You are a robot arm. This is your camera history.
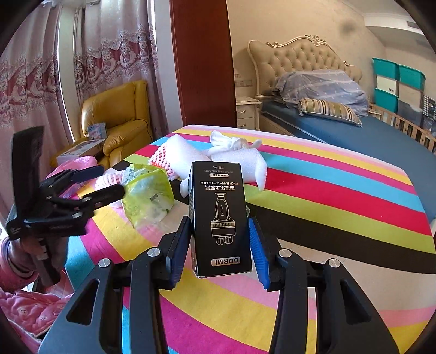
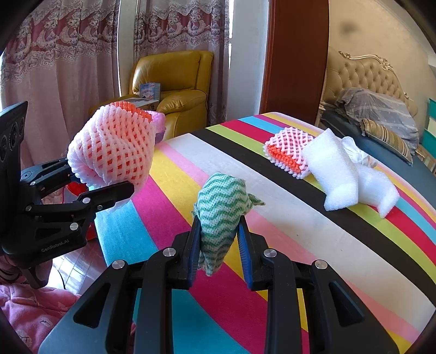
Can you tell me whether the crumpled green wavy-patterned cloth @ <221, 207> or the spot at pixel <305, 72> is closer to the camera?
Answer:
I'd say the crumpled green wavy-patterned cloth @ <221, 207>.
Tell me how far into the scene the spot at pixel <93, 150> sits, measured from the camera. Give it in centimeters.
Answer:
About 11.3 centimeters from the camera.
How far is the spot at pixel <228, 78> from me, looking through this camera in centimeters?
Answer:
It's roughly 142.9 centimeters from the lens.
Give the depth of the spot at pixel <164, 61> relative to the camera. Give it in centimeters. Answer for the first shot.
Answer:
Maybe 122.8 centimeters.
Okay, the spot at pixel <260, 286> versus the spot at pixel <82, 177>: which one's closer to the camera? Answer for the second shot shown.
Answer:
The nearer one is the spot at pixel <260, 286>.
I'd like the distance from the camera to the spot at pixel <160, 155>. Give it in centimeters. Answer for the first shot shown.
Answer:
Depth: 32.9 centimeters.
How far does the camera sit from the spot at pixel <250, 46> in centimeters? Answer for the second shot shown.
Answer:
I'd say 109.6 centimeters.
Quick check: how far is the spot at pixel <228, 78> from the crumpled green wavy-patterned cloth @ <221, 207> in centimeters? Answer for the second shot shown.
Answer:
They're about 166.8 centimeters apart.
